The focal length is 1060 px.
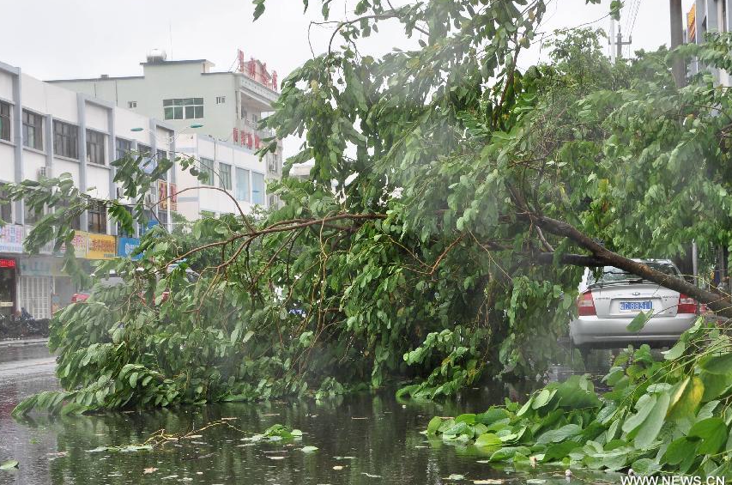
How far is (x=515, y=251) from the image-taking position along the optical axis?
9413 mm

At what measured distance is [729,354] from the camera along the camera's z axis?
431 centimetres

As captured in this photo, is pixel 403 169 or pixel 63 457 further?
pixel 403 169

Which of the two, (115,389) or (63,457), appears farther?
(115,389)

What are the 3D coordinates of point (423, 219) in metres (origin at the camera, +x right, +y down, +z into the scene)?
(0.44, -0.18, 8.20)

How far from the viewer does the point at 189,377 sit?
11089 millimetres

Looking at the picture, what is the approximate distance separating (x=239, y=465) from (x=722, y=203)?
4.83m

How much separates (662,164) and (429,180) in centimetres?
177

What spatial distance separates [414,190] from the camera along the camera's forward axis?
830 cm

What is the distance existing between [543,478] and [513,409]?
161cm

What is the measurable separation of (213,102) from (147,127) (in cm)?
1601

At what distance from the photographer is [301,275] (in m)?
11.6

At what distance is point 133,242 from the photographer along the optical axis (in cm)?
5272

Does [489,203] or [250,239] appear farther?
[250,239]

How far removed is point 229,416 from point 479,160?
3996 mm

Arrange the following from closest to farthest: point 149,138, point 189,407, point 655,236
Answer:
point 189,407
point 655,236
point 149,138

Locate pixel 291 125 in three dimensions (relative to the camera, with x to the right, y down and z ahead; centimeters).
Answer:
(-76, -118, 1077)

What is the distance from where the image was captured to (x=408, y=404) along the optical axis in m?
10.5

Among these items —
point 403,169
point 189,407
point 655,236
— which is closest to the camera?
point 403,169

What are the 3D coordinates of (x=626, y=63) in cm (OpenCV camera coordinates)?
(774, -531, 3167)

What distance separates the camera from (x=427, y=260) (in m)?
10.9

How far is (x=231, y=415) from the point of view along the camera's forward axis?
1011 cm

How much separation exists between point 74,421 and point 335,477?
4613 mm
